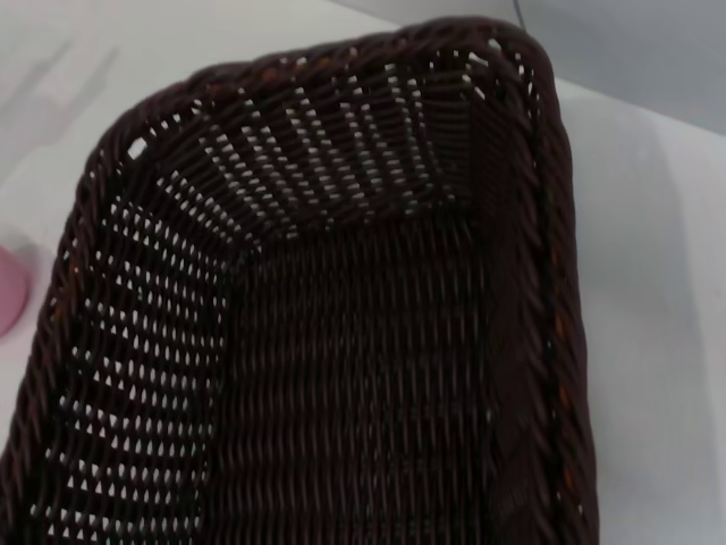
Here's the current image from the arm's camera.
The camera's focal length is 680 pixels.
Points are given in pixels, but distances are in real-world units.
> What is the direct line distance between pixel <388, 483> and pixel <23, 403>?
157 millimeters.
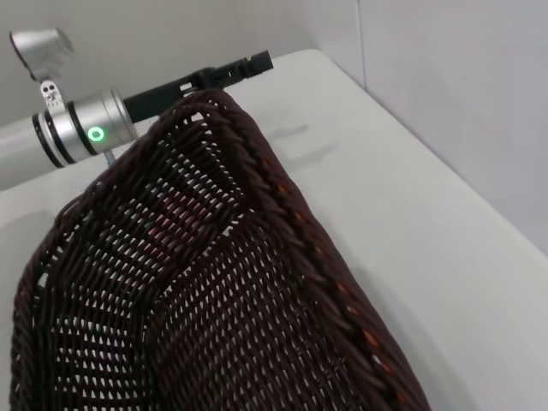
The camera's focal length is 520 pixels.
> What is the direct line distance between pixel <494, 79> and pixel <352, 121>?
246 millimeters.
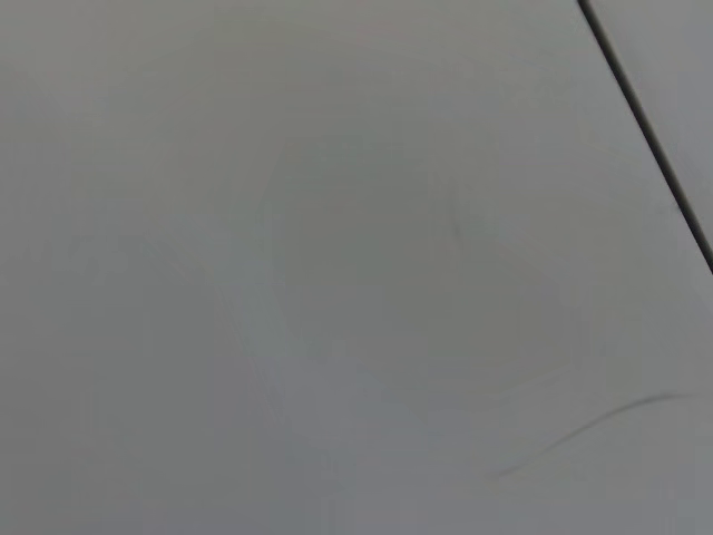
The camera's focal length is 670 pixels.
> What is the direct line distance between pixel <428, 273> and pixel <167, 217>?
117 millimeters.
